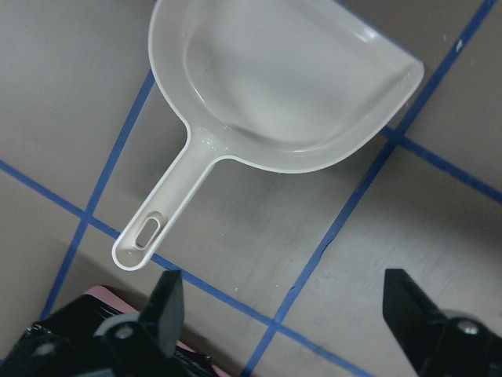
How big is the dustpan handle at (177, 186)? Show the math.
True size ≈ 13.5 cm
Edge pixels: (120, 267), (212, 138)
Size in the image = √((212 − 120)² + (267 − 138)²) = 158 px
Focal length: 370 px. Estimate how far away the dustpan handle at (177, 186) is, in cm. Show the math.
Distance from the camera = focal length × true size / size in the image = 370 × 13.5 / 158 = 31.6 cm
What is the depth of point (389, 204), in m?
0.36
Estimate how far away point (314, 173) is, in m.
0.37
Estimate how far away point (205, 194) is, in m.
0.39
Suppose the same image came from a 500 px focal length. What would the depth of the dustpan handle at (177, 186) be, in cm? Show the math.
Distance from the camera = focal length × true size / size in the image = 500 × 13.5 / 158 = 42.7 cm
